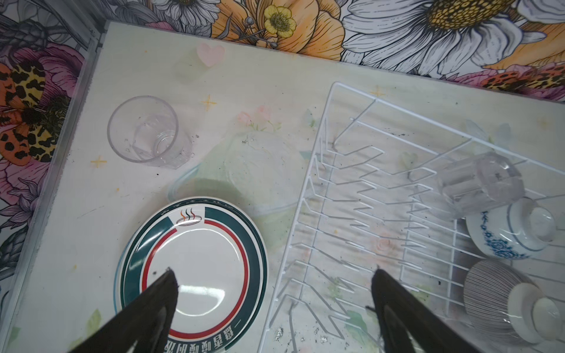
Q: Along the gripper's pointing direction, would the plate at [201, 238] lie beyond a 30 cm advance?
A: no
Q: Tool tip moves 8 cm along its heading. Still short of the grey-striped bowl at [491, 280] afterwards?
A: yes
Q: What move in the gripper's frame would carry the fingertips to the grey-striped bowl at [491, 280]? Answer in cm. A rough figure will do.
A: 32 cm right, 18 cm down and 13 cm forward
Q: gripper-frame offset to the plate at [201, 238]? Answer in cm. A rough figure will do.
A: 11 cm left, 13 cm down and 16 cm forward
